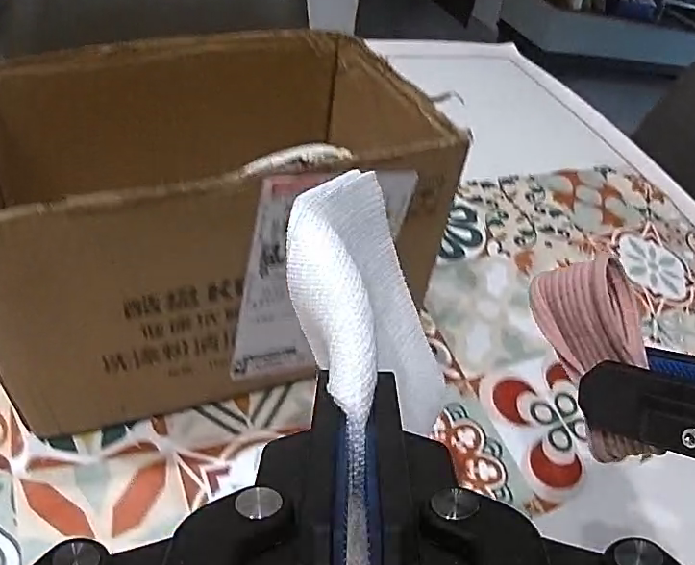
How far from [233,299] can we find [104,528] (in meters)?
0.134

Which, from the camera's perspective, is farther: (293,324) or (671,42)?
(671,42)

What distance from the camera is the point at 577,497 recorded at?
0.304 m

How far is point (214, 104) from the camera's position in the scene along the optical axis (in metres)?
0.341

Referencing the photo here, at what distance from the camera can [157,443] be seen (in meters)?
0.296

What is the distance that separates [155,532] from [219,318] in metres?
0.112

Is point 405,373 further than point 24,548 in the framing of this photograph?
No

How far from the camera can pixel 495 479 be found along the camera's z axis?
0.308 metres

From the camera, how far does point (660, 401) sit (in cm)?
12.5

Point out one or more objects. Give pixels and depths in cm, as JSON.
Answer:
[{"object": "folded white waffle-weave cloth", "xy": [353, 279], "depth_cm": 13.4}, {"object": "open cardboard box", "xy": [209, 202], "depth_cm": 21.8}]

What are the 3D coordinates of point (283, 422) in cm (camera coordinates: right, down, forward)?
(-3.5, 7.7, 31.8)

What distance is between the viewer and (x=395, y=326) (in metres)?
0.141

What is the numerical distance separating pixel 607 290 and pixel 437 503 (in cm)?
9.5

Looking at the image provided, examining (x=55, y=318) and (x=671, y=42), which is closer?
(x=55, y=318)

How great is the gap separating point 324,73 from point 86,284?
8.40 inches

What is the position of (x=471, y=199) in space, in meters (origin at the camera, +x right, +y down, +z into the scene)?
(0.105, -0.070, 0.489)

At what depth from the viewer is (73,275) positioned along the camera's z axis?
8.38 inches

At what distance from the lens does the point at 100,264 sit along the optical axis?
0.705 ft
